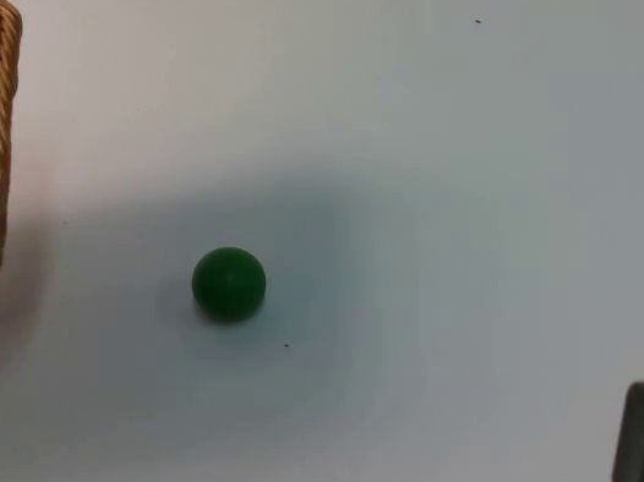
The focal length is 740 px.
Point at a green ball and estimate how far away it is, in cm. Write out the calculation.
Pixel: (229, 278)
Edge pixels: (228, 247), (228, 322)
Size in the image = 322 - 247 = 75 px
True size ≈ 4.5 cm
Distance from the camera = focal length × true size / size in the image = 740 × 4.5 / 75 = 44.4 cm
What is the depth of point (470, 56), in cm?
64.6
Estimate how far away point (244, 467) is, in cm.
40.6
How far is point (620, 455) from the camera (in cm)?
12.1
